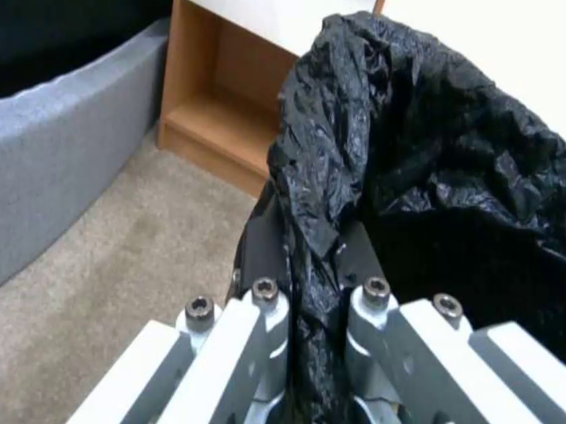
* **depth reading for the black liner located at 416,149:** 172 millimetres
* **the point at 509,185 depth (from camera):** 174 millimetres
